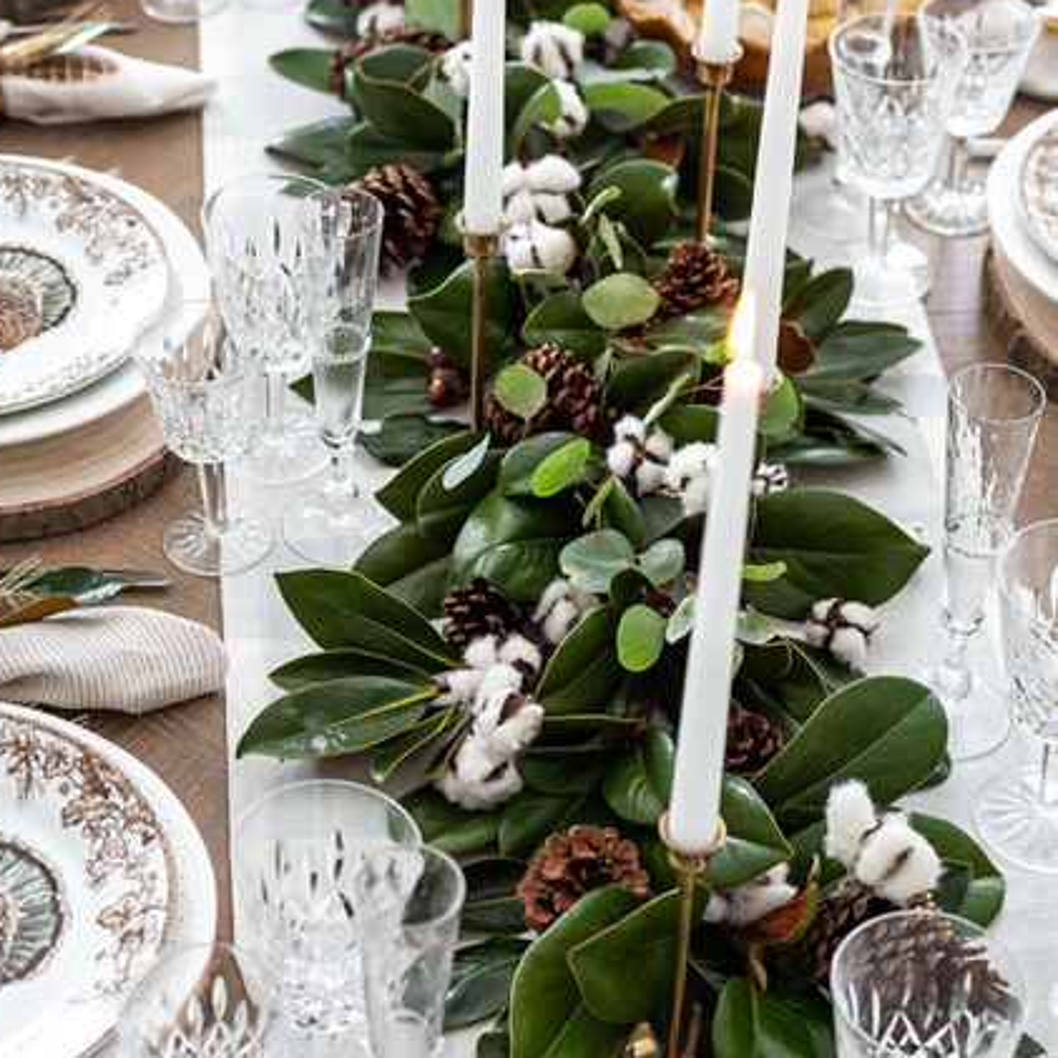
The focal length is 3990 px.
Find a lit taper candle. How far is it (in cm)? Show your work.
Position in the image: (717, 606)
Endpoints: (692, 853), (747, 295)
Size in pixels = √((747 − 692)² + (853 − 295)²) = 561 px
True size ≈ 24.1 cm
Depth = focal length × true size / size in pixels = 3990 × 24.1 / 561 = 171.4 cm
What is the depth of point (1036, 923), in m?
2.03
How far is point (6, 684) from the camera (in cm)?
215.5
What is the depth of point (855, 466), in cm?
233.4
